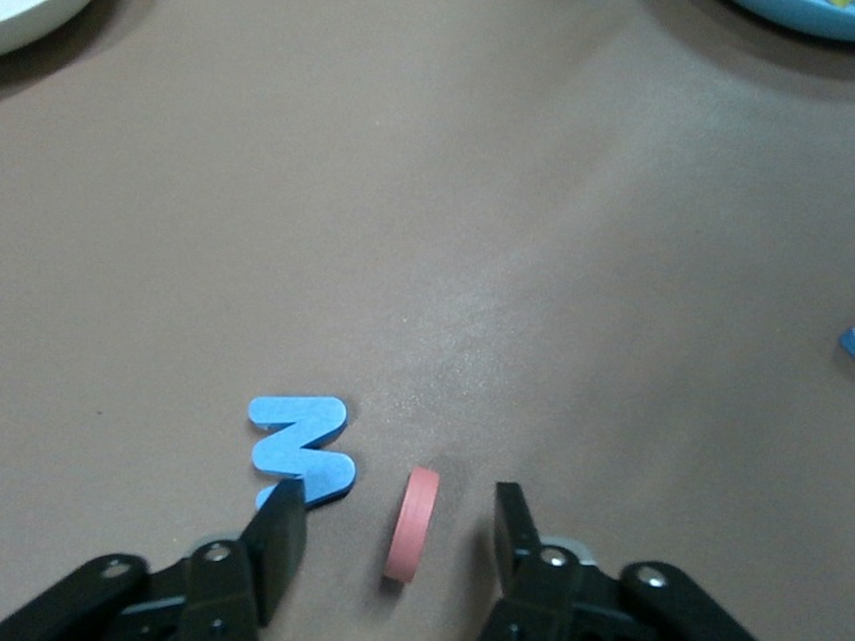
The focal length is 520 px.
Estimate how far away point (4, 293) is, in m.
0.18
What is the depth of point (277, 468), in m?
0.16
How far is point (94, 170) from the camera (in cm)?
21.0
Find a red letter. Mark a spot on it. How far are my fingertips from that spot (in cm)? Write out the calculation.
Where the fingertips would meet: pixel (399, 522), depth ≈ 16.4 cm
Red letter: pixel (412, 524), depth ≈ 13.4 cm
Ahead = object depth − fingertip depth = 13.4 − 16.4 = -3.0 cm
Right of the fingertips ≈ 0.5 cm
Down from the fingertips ≈ -1.1 cm
Distance = √(ahead² + right² + down²) = √((-3.0)² + 0.5² + (-1.1)²) = 3.2 cm
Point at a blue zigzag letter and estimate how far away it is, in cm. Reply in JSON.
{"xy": [302, 452], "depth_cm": 16.3}
